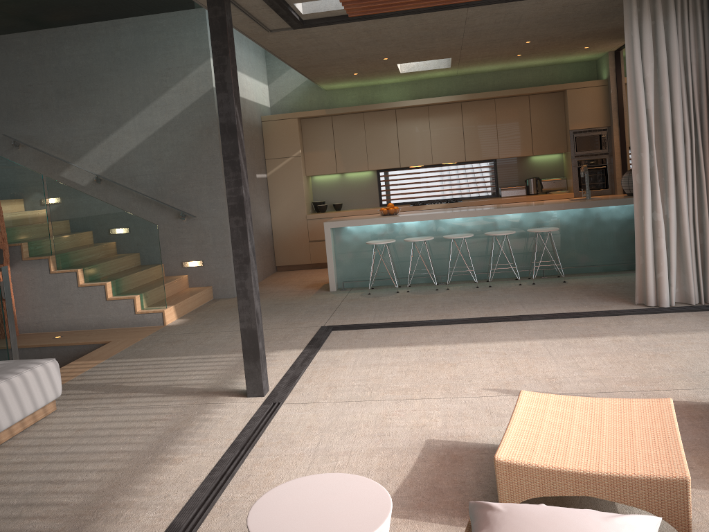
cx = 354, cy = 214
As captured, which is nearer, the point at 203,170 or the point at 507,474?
the point at 507,474

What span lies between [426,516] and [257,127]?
783 cm

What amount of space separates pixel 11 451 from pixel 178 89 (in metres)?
5.33

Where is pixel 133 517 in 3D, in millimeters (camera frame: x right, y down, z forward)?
(-998, 1368, 2769)

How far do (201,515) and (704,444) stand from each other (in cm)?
244

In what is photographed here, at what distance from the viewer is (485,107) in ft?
31.8

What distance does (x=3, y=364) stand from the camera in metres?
4.16

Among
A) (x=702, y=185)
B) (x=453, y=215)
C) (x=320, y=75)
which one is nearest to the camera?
(x=702, y=185)

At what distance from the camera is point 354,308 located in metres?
6.76

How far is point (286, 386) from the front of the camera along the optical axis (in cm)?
437

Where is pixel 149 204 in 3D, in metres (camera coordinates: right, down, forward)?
(-2.73, -0.14, 8.18)

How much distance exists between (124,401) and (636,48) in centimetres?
520

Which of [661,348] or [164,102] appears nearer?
[661,348]

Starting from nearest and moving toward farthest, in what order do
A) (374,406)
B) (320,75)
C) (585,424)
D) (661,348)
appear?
1. (585,424)
2. (374,406)
3. (661,348)
4. (320,75)

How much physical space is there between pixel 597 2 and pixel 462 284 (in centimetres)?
351

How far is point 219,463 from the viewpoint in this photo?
3.23 m

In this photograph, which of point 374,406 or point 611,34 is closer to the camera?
point 374,406

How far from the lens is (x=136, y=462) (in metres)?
3.34

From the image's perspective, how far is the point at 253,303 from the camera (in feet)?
13.6

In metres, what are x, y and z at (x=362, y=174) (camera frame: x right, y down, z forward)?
(0.14, -0.68, 10.43)

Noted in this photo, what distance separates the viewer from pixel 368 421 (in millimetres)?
3661

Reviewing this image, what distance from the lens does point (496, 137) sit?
31.8ft

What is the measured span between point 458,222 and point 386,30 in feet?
8.60
